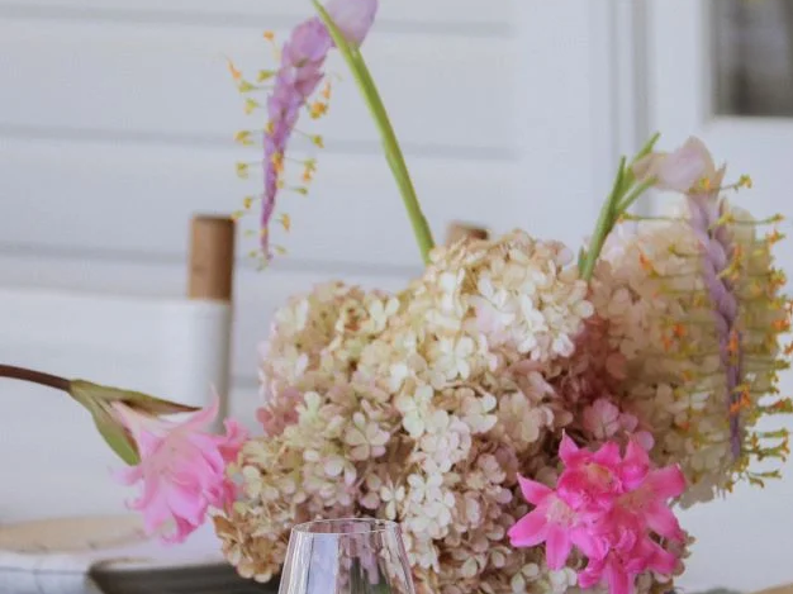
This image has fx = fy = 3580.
distance camera to the flower arrangement at (513, 376) (meters): 2.56
